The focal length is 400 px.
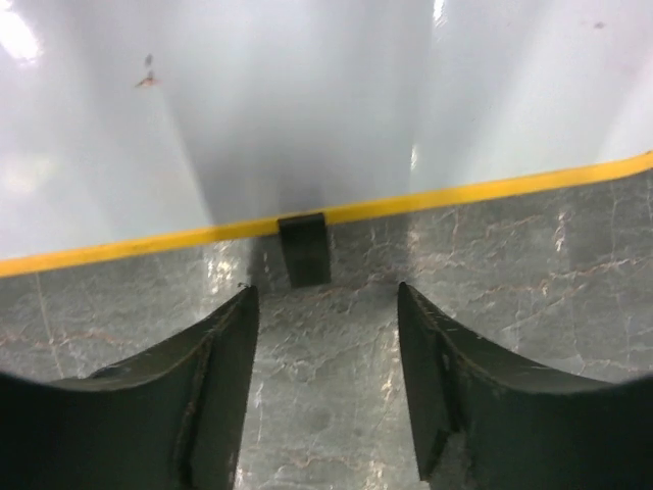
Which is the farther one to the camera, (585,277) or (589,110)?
(585,277)

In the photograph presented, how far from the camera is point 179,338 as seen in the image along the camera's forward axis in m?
0.098

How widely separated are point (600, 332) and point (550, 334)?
0.067ft

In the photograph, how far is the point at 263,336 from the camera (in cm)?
15.7

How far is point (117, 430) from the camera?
5.0 cm

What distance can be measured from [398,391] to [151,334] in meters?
0.102

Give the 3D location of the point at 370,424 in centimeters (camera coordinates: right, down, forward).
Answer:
(1.6, 7.5, 16.9)

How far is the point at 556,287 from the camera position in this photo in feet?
0.504

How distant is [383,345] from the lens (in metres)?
0.159

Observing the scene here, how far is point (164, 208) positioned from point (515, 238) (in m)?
0.121

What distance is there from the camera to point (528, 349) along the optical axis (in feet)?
0.526

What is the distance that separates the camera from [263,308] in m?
0.154

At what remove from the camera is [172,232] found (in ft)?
0.373

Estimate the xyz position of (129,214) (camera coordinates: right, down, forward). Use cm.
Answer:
(-5.7, -0.9, 11.2)

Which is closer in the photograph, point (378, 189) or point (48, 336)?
point (378, 189)

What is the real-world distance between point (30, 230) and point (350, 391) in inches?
4.91

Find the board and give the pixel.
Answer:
[306,102]

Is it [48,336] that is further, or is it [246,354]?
[48,336]
